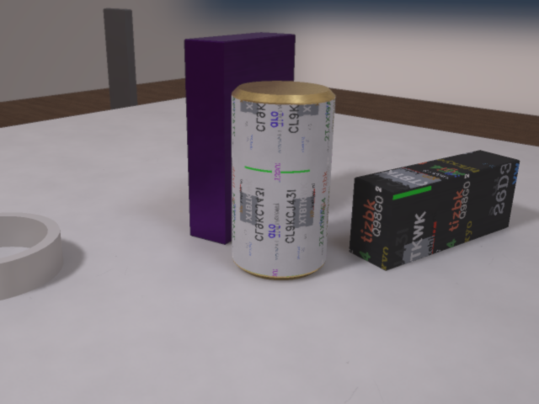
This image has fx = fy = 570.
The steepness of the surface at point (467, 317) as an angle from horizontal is 0°.
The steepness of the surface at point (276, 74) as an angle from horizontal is 90°.
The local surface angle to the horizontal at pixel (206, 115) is 90°.
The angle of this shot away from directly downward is 70°.
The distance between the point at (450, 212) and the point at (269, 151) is 0.15 m.
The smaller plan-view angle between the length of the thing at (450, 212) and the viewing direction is 54°.
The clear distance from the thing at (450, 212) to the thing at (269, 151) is 0.02 m.
